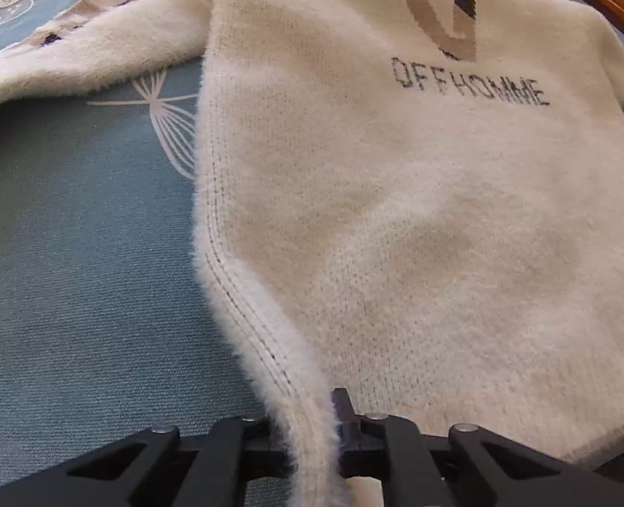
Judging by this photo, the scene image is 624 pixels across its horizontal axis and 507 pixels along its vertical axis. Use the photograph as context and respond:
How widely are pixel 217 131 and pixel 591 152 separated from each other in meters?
0.306

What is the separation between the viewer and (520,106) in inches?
11.52

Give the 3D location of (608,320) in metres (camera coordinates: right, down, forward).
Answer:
(0.178, 0.034, 0.196)

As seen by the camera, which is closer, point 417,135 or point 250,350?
point 250,350

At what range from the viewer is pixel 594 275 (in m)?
0.213

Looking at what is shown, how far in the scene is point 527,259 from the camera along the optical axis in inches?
8.05

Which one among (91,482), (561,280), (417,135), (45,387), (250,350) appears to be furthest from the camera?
(417,135)

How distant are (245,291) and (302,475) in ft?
0.198

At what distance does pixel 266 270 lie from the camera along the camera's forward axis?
159 mm

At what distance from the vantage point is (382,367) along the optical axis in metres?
0.155

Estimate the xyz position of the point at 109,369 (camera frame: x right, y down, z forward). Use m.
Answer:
(-0.089, 0.048, 0.158)

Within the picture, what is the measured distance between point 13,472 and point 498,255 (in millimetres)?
260

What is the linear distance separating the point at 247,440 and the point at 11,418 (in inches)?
5.09

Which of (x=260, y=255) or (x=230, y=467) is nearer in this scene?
(x=230, y=467)

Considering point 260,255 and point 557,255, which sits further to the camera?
point 557,255

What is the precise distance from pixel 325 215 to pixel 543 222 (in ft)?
0.458

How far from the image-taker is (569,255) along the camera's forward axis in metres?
0.216

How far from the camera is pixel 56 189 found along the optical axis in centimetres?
19.8

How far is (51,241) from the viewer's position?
0.598 ft

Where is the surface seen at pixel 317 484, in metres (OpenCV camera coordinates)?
(0.001, 0.060, 0.096)

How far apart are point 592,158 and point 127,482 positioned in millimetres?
374

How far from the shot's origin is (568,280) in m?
0.206

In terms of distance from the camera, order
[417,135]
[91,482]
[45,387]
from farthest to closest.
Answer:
[417,135], [45,387], [91,482]
